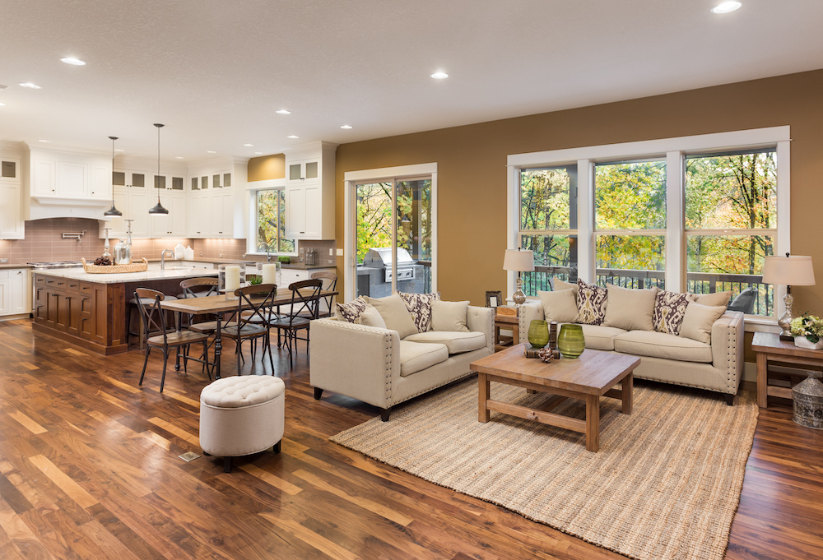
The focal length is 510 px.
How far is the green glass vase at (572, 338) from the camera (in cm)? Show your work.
Opposite edges: (571, 323), (571, 358)
Real size ~ 25.3 cm
Apparent size = 358 - 323 = 35 px
Depth = focal length * real size / apparent size = 510 * 25.3 / 35 = 368.7 cm
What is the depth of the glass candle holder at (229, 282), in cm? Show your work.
Opposite edges: (231, 264), (231, 300)
Real size ~ 35.7 cm
Apparent size = 300 - 264 = 36 px
Depth = focal length * real size / apparent size = 510 * 35.7 / 36 = 505.8 cm
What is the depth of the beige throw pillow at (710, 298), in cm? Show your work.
Opposite edges: (694, 300), (731, 296)
Real size ~ 32.6 cm
Apparent size = sqrt((731 - 694)**2 + (300 - 296)**2) = 37 px
Depth = focal length * real size / apparent size = 510 * 32.6 / 37 = 449.4 cm
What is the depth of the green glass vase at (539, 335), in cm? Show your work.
Opposite edges: (538, 319), (538, 348)
Real size ~ 21.3 cm
Apparent size = 348 - 319 = 29 px
Depth = focal length * real size / apparent size = 510 * 21.3 / 29 = 374.6 cm
